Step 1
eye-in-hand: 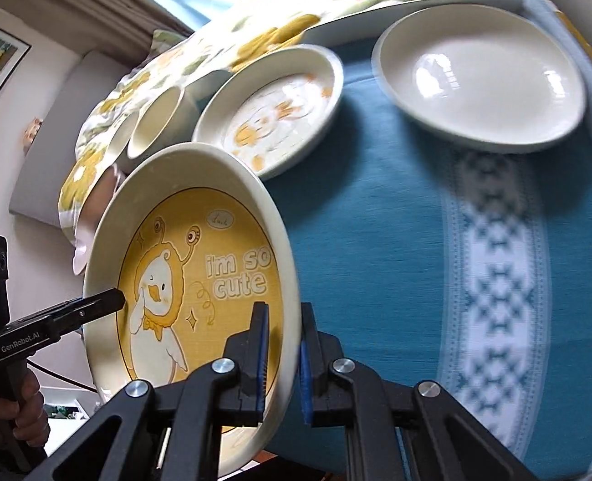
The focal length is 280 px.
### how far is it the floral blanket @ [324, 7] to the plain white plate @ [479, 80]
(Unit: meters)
0.651 m

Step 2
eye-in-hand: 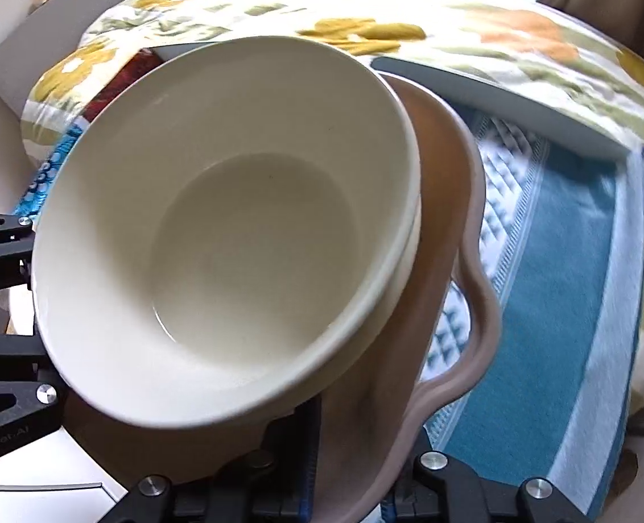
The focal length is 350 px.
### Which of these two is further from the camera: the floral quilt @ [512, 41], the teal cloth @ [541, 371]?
the floral quilt

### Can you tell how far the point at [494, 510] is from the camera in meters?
0.056 m

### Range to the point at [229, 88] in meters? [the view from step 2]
0.120 m

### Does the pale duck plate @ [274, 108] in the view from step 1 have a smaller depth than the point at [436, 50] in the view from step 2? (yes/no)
yes

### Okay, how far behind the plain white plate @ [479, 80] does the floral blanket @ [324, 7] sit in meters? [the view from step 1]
0.406 m

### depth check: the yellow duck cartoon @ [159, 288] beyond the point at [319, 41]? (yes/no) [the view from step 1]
no

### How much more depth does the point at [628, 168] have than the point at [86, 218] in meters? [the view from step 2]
0.087 m

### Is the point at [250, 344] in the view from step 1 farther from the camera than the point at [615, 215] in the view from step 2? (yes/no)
no

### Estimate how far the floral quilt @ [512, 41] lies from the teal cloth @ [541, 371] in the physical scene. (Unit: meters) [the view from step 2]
0.774 m

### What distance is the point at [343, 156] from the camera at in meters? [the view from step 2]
0.118 m

